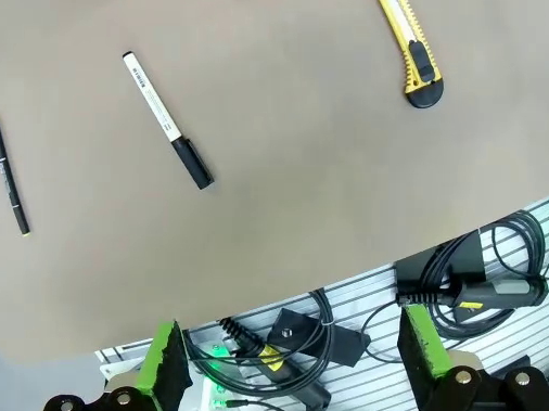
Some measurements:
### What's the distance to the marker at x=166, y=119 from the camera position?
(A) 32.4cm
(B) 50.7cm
A

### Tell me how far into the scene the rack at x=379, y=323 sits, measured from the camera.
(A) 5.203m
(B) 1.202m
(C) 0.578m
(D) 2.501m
C

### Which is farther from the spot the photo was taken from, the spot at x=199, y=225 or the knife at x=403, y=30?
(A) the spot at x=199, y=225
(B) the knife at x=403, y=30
A

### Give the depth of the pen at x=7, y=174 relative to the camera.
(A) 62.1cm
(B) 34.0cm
B

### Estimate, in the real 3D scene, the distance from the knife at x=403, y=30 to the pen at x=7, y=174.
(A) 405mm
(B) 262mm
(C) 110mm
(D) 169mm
A

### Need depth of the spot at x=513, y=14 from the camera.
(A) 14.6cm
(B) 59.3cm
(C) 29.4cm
C

